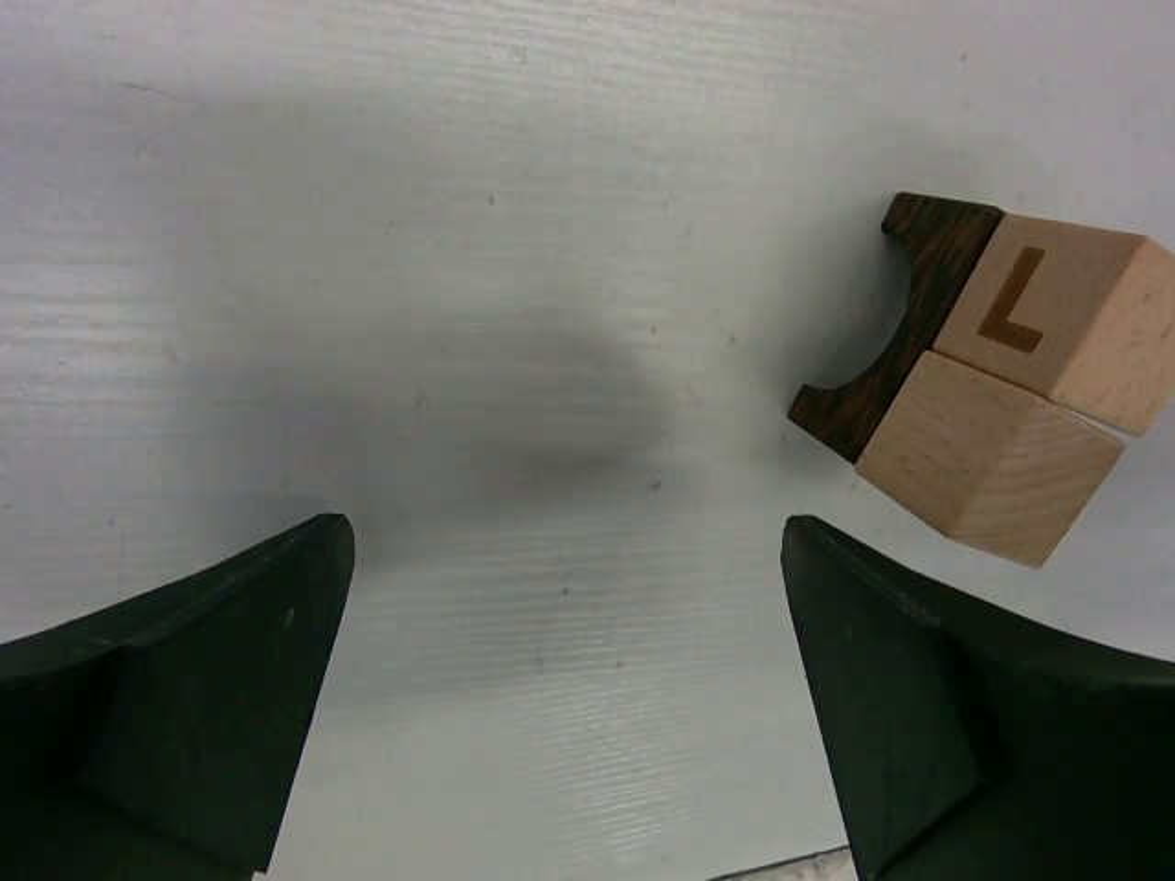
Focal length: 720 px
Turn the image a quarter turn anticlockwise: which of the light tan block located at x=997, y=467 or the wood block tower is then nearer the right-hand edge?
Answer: The light tan block.
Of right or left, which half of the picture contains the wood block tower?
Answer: Right.
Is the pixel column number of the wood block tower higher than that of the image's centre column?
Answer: Yes.
